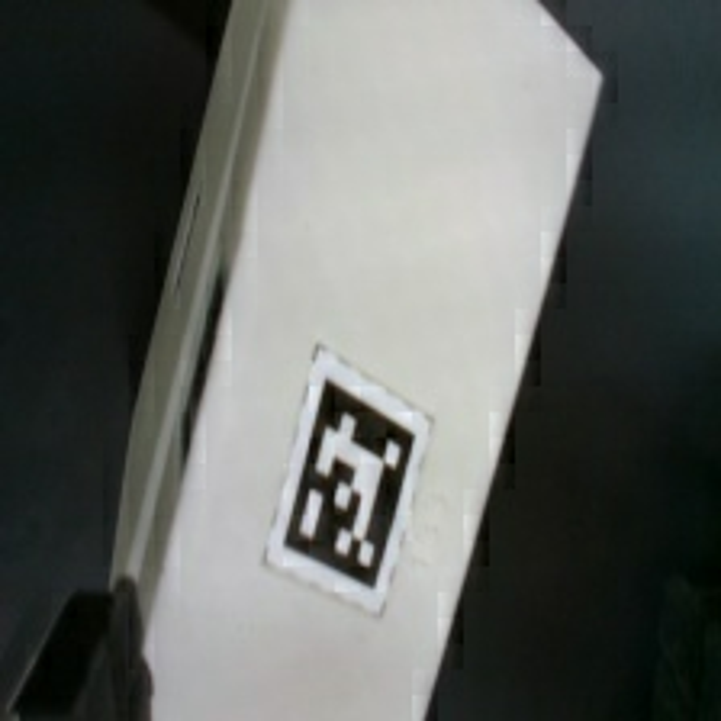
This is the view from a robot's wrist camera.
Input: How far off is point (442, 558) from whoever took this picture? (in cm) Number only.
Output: 10.2
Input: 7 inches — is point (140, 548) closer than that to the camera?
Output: Yes.
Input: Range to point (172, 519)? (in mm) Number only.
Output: 87
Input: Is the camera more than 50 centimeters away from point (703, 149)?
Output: No.
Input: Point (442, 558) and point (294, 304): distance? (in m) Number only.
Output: 0.043
